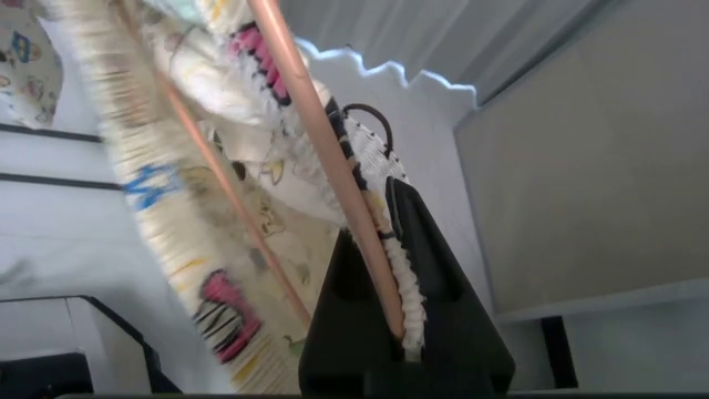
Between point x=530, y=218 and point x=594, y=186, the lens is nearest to point x=594, y=186.
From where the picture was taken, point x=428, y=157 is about 1.424 m away.
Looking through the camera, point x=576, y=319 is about 1.144 m away.
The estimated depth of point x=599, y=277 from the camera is 0.962 m.
